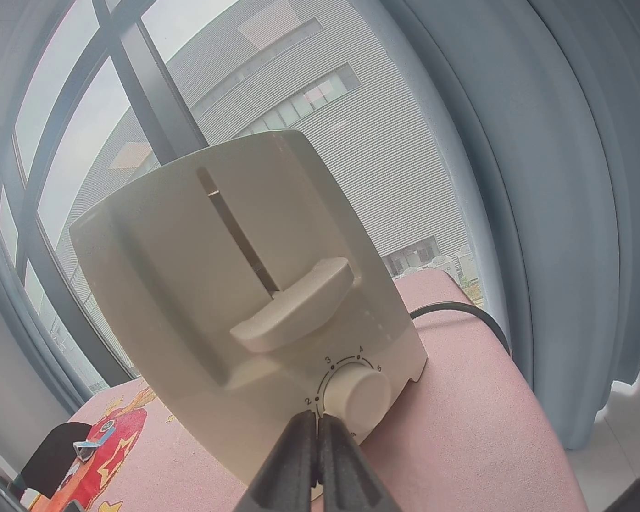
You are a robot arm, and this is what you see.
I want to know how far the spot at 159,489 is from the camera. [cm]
It's roughly 11.0 cm from the lens.
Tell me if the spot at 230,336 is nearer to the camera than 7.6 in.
yes
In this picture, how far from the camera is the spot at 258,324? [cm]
The depth is 7.6 cm.
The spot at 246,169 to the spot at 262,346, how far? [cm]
Around 7.0 cm.
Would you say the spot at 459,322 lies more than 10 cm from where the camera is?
yes
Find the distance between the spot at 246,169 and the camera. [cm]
Maybe 9.5 cm.
